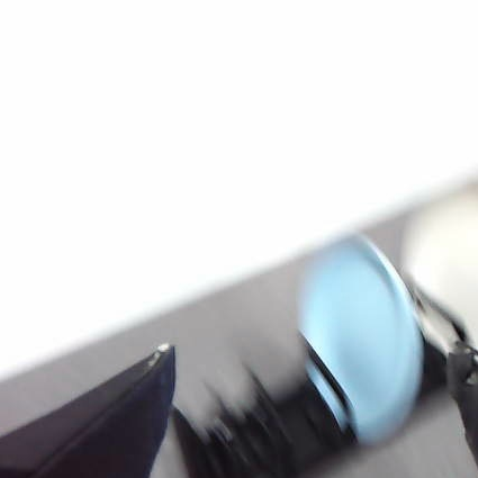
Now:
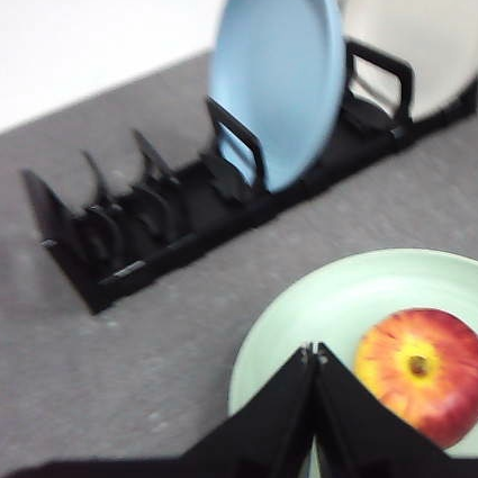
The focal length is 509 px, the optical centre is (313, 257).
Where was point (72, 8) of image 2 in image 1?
[198, 234]
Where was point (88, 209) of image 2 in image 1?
[211, 435]
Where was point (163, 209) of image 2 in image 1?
[269, 438]
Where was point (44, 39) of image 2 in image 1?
[174, 257]
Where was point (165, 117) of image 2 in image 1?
[265, 325]
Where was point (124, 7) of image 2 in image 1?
[237, 230]
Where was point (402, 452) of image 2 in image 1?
on the gripper
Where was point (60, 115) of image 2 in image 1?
[178, 311]
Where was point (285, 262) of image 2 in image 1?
out of view
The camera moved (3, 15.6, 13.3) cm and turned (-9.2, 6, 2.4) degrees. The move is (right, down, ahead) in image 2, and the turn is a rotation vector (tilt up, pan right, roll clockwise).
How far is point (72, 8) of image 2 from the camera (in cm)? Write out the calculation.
In image 1: (198, 234)
Lens distortion: small
Without the rotation = (198, 234) rotated by (9.2, -6, -2.4) degrees = (135, 155)
Disparity in y = 155 − 8 = 147 px
Pixels from centre = 155 − 257 = -102 px
Depth = (focal length × move down − pixels from centre × move ahead) ÷ disparity = (509 × 15.6 − (-102) × 13.3) ÷ 147 = (7940.4 − (-1356.6)) ÷ 147 = 9297 ÷ 147 = 63.2 cm
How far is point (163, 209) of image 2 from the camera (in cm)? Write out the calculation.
In image 1: (269, 438)
Lens distortion: small
Without the rotation = (269, 438) rotated by (9.2, -6, -2.4) degrees = (223, 355)
Disparity in y = 355 − 209 = 146 px
Pixels from centre = 355 − 257 = 98 px
Depth = (focal length × move down − pixels from centre × move ahead) ÷ disparity = (509 × 15.6 − 98 × 13.3) ÷ 146 = (7940.4 − 1303.4) ÷ 146 = 6637 ÷ 146 = 45.5 cm
